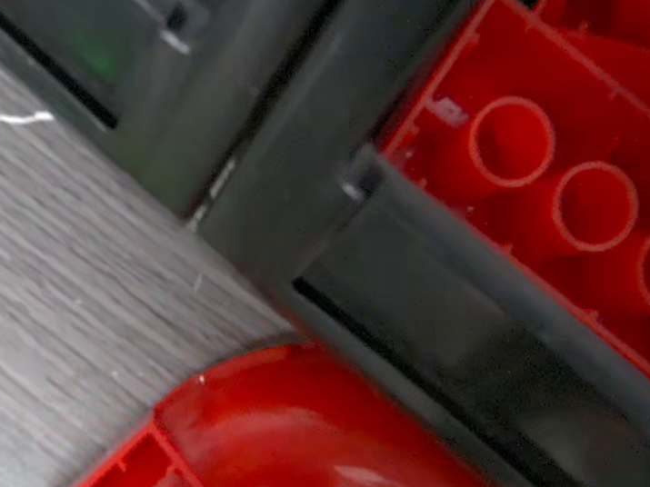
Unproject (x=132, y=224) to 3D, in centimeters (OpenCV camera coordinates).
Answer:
(-3.9, -0.3, 11.6)

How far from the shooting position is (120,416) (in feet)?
0.37

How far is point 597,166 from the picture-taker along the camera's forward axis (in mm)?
105

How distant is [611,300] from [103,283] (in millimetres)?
88

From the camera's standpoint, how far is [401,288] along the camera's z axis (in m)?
0.08

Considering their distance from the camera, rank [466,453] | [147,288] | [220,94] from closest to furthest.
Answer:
1. [220,94]
2. [466,453]
3. [147,288]

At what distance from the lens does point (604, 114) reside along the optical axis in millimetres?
106

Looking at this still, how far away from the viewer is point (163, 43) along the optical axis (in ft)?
0.24

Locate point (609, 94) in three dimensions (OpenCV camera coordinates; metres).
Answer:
(0.041, -0.020, 0.105)

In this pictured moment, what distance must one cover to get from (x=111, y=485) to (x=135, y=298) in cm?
3.4

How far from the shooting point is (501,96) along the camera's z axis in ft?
0.36

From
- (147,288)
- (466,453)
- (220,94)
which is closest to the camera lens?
(220,94)

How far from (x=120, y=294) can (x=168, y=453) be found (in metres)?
0.03

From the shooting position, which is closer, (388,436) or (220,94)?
(220,94)

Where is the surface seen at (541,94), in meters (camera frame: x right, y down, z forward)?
(0.032, -0.021, 0.107)

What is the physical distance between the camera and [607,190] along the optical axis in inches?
4.22

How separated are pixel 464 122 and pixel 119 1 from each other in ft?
0.19

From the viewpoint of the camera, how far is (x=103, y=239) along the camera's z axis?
11.4 cm

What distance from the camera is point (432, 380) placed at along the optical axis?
3.51 inches

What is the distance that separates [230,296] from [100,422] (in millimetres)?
34

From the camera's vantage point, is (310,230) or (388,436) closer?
(310,230)

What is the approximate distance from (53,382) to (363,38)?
85 mm
